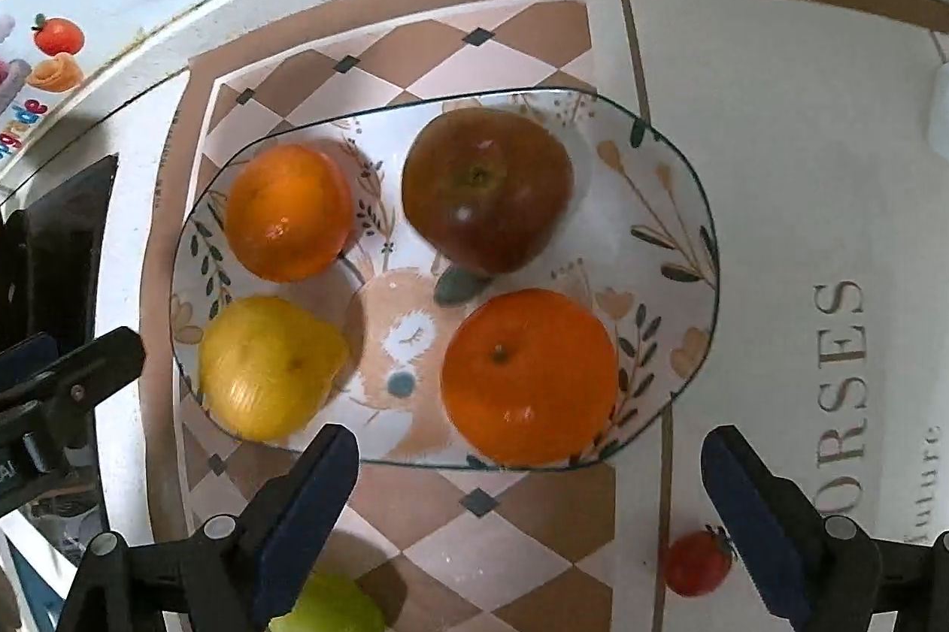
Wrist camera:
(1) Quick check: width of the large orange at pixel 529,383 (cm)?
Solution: 5.9 cm
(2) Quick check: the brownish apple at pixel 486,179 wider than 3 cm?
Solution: yes
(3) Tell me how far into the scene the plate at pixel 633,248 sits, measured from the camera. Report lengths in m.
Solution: 0.191 m
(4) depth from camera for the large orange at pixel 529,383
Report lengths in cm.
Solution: 14.3 cm
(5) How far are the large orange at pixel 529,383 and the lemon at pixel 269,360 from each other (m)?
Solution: 0.099 m
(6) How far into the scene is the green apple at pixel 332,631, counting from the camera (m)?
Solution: 0.155 m
